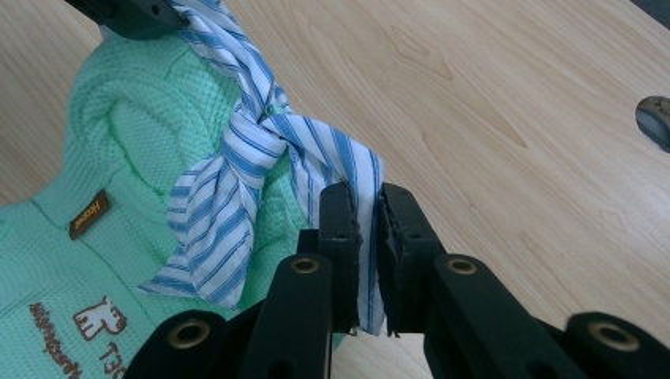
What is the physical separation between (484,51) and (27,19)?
321 millimetres

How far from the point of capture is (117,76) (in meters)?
0.110

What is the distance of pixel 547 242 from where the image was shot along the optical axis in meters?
0.216

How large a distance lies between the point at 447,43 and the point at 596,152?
131mm

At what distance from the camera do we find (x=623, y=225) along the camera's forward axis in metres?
0.224

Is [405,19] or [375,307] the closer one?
[375,307]

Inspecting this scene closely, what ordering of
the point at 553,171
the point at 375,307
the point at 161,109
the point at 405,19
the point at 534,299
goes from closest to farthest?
the point at 375,307 → the point at 161,109 → the point at 534,299 → the point at 553,171 → the point at 405,19

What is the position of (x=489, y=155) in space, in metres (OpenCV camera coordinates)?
(0.104, -0.023, 0.231)

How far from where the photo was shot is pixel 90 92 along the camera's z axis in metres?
0.112

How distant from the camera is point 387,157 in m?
0.224

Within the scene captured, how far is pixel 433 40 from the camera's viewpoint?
0.257 metres

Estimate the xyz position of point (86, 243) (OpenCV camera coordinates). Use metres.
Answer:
(-0.132, 0.029, 0.181)

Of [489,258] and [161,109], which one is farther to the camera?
[489,258]

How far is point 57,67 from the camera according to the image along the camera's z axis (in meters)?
0.222

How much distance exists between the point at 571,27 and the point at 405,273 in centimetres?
30.4

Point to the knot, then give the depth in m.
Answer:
(253, 131), 0.092 m

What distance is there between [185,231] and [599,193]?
25.7 centimetres

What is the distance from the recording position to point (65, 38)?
22.9cm
